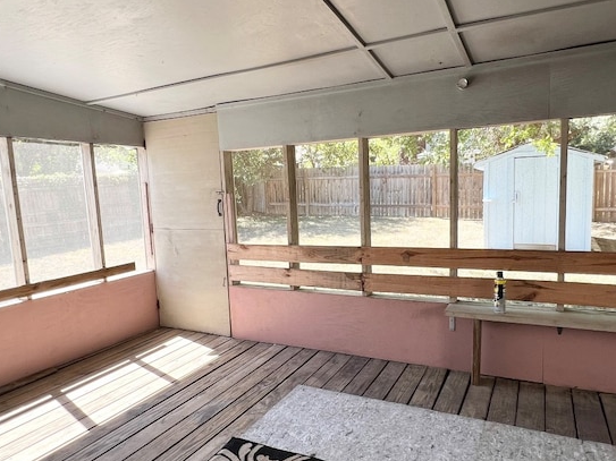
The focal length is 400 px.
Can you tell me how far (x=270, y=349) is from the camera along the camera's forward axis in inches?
152

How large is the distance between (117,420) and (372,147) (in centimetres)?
284

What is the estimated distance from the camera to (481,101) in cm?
295

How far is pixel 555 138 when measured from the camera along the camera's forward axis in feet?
9.44

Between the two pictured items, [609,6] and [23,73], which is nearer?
[609,6]

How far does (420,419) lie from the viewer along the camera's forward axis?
2.51m

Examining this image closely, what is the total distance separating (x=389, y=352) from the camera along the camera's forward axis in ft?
11.3

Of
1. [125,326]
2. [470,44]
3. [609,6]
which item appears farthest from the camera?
[125,326]

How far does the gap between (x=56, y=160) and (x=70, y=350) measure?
1.77m

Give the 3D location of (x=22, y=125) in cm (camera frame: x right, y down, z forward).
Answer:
(-236, -87, 340)

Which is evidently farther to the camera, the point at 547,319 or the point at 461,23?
the point at 547,319

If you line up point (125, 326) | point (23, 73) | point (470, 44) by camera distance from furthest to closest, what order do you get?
point (125, 326), point (23, 73), point (470, 44)

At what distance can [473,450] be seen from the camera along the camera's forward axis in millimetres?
2184

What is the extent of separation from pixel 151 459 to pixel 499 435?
2.03 metres

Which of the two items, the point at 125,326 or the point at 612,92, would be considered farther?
the point at 125,326

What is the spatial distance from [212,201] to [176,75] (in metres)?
1.42

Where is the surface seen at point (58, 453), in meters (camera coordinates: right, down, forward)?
(-1.48, 1.33, 2.39)

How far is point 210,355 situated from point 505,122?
320 cm

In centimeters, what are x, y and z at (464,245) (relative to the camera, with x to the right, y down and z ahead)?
(126, 12, 317)

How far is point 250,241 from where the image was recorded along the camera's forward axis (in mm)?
4141

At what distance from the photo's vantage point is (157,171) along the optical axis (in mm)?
4495

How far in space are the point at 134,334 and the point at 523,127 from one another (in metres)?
4.22

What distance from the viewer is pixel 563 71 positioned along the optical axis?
2.69 metres
